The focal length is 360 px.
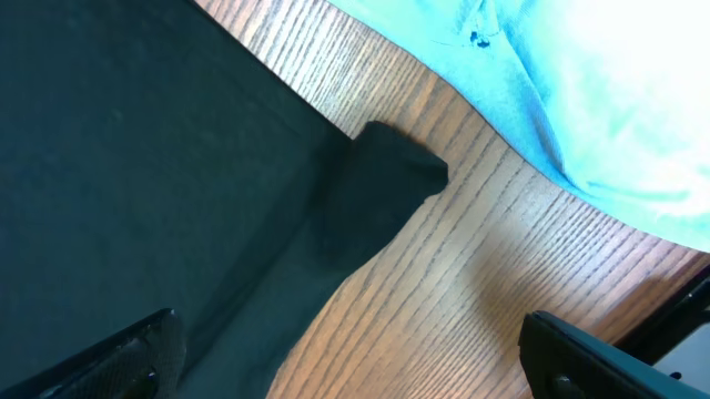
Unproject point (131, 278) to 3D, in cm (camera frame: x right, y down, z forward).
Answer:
(-15.9, 5.8, 25.8)

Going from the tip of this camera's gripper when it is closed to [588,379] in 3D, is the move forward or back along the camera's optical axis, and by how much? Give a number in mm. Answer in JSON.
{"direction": "back", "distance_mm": 25}

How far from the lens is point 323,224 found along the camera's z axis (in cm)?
22.8

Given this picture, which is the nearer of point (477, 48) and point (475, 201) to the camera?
point (477, 48)

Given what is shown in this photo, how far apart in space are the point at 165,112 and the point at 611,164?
0.260m

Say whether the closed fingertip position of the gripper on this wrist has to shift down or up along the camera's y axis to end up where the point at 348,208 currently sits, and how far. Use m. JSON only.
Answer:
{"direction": "up", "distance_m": 0.028}

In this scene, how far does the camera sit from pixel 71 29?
0.685 ft

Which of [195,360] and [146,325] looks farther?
[195,360]

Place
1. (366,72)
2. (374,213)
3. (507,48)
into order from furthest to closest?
(374,213) → (366,72) → (507,48)

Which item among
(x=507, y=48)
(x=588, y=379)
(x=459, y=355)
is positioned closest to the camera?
(x=588, y=379)

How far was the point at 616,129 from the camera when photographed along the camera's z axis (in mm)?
189

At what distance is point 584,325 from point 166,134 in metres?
0.294

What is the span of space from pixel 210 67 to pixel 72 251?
171mm

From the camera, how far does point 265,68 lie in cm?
20.5

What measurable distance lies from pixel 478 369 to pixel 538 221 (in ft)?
0.378

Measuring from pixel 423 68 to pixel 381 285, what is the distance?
0.138 m

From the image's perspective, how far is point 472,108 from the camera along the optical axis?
20.0 centimetres

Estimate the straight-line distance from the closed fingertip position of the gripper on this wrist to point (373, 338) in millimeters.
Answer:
171

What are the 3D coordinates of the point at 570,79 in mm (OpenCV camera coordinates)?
(112, -61, 182)

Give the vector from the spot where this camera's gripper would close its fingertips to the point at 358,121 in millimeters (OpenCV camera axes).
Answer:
(4, -79, 114)

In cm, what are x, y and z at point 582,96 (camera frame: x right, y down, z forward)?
(12.0, -5.2, 18.5)

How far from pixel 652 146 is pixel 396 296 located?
0.553ft

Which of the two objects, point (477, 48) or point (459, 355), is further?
point (459, 355)

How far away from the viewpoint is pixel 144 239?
0.810 ft

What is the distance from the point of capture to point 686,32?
0.171 meters

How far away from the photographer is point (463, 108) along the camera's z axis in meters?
0.201

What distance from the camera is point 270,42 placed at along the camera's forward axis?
0.658 feet
